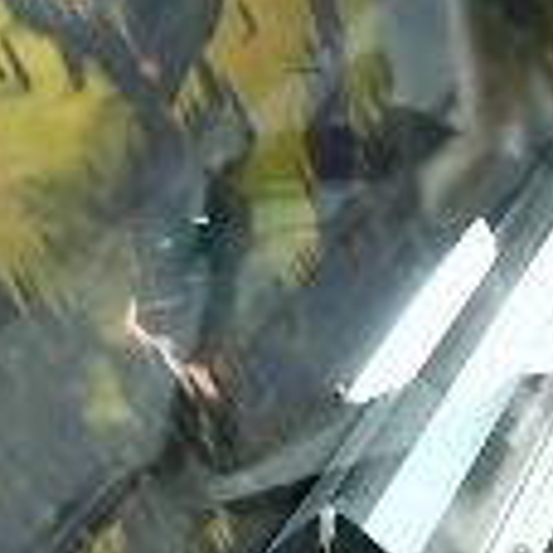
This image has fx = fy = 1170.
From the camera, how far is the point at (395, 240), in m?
It's about 0.625 m away.
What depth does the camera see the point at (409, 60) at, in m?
Close to 0.649 m.
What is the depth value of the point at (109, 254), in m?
0.474 m.
